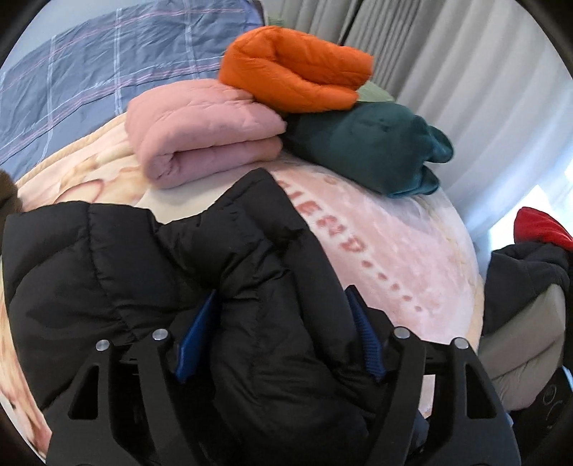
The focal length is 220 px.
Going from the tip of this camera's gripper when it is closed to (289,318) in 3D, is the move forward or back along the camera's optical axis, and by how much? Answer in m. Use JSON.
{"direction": "back", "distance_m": 0.037}

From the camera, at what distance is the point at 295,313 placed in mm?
96

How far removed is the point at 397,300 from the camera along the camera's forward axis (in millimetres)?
214

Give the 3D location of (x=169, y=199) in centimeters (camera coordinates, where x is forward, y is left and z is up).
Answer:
(24.7, 14.1, 4.2)

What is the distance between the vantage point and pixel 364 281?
0.223 m

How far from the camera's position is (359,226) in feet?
0.869

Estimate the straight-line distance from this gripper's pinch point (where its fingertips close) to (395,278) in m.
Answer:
0.164

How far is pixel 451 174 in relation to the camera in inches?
29.19

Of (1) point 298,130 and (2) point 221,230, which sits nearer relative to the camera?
(2) point 221,230

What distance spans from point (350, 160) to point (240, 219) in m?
0.243

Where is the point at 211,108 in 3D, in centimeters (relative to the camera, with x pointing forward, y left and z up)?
(24.0, 9.2, 15.9)

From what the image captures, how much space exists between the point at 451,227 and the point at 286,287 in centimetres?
42.8

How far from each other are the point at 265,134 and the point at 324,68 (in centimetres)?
14.0

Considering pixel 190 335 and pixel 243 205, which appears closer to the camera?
pixel 190 335

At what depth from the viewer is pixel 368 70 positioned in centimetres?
26.5

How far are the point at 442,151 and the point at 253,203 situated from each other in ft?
1.233

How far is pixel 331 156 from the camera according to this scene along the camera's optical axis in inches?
12.88

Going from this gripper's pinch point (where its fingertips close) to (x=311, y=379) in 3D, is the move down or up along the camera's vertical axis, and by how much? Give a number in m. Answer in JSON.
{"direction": "down", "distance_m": 0.022}

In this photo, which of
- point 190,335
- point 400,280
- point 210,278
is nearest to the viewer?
point 190,335

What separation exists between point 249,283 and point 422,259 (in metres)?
0.265

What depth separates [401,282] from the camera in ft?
0.747

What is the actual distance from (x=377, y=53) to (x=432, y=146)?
84.9cm

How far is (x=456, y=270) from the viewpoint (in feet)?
0.952

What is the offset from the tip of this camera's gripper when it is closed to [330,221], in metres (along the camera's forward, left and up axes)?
(0.132, -0.056, 0.049)

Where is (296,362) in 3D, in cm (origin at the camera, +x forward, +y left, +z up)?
(7.8, -0.5, -5.1)

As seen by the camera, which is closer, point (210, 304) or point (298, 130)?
point (210, 304)

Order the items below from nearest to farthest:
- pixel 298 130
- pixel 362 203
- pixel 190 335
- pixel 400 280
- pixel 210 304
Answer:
pixel 190 335, pixel 210 304, pixel 400 280, pixel 362 203, pixel 298 130
